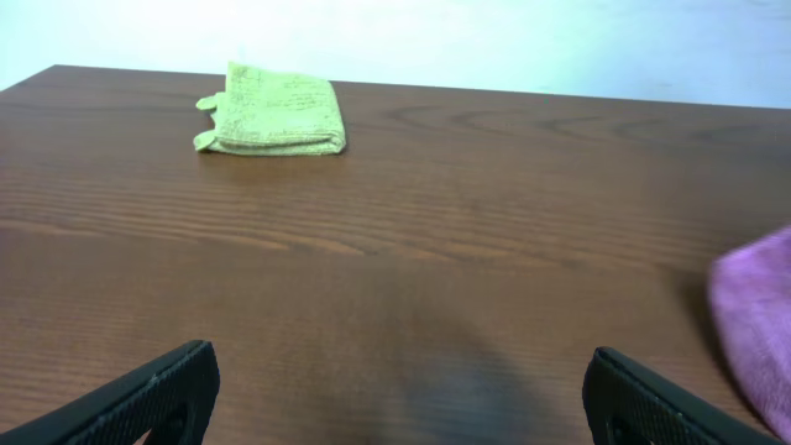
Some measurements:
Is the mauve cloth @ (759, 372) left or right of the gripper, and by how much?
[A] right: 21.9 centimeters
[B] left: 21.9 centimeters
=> A
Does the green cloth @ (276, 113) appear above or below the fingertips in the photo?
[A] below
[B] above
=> B
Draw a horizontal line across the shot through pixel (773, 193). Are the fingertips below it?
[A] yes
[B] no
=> A
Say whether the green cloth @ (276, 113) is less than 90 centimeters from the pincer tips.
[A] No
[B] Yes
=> B
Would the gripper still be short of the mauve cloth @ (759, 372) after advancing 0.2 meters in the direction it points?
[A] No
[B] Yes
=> A
